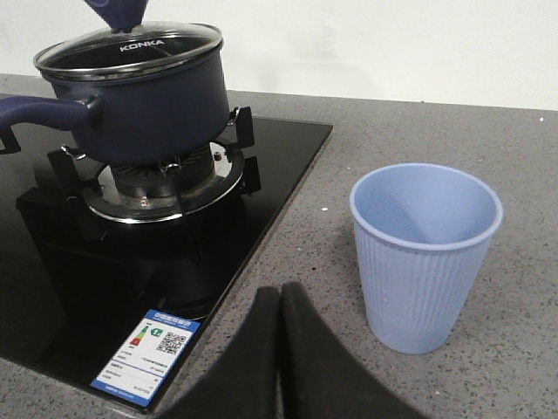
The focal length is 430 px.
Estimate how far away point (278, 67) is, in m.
0.66
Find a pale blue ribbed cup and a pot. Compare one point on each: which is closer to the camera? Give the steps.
Pale blue ribbed cup: at (429, 218), depth ≈ 28.9 cm
Pot: at (140, 91), depth ≈ 35.4 cm
Comparison: 28.9 < 35.4
Closer to the camera: pale blue ribbed cup
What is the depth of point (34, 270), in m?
0.38
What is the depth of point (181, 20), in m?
0.66
